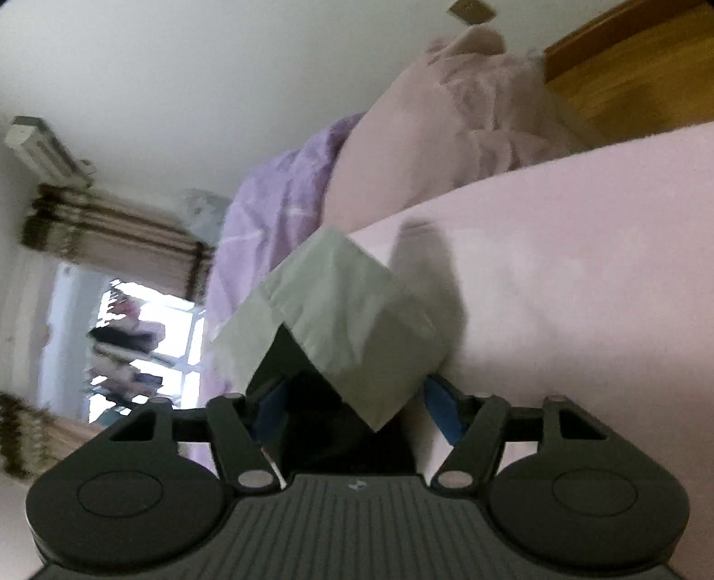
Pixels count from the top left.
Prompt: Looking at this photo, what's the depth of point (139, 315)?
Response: 252.4 centimeters.

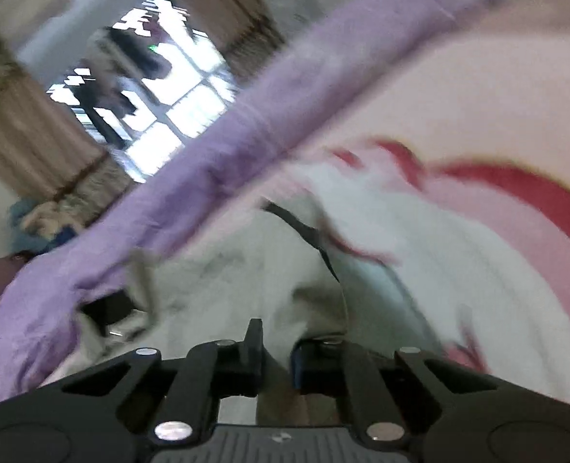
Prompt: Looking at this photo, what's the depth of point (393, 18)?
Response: 53.8 centimeters.

